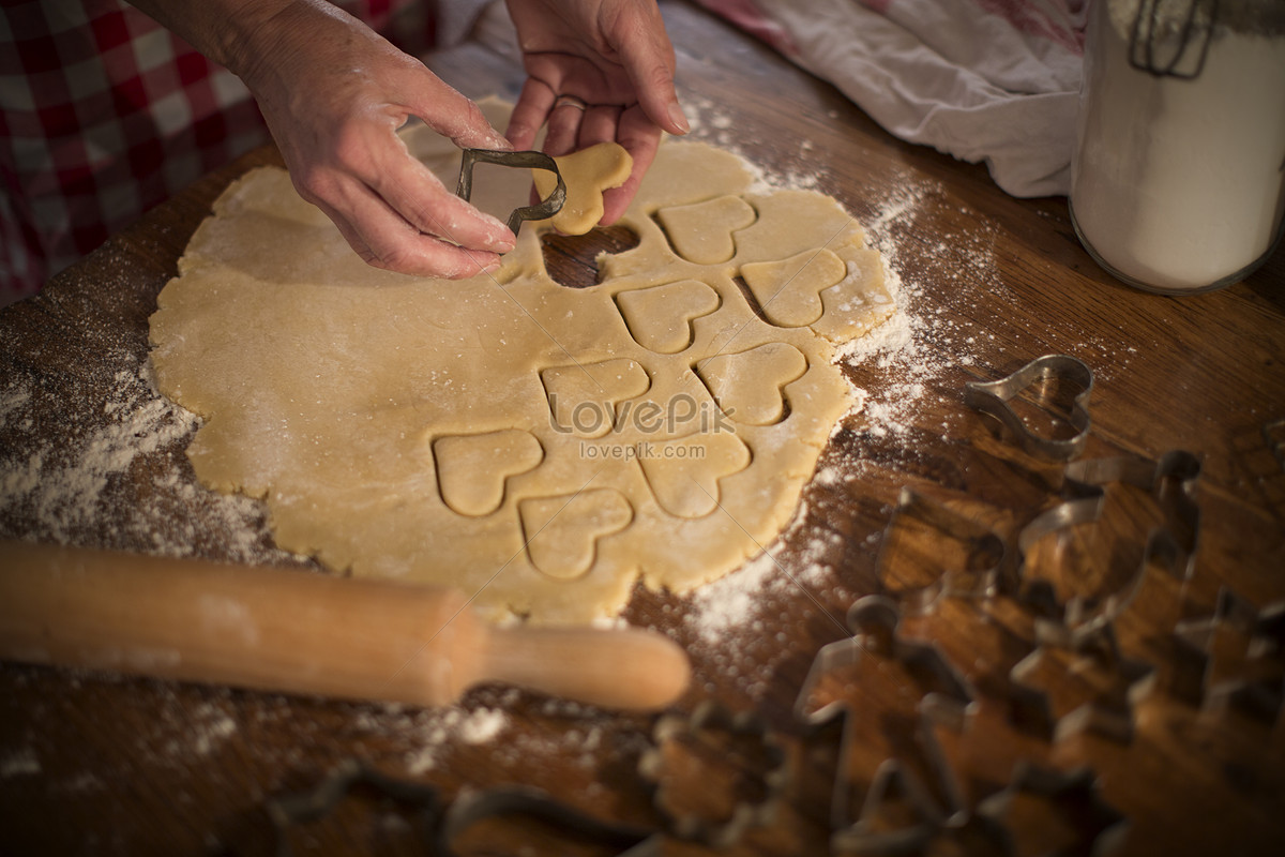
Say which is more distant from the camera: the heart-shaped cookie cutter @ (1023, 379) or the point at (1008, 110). The point at (1008, 110).
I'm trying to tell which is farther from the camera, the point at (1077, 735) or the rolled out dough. The rolled out dough.
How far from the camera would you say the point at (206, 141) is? 73.2cm.
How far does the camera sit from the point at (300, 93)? 51.8cm.
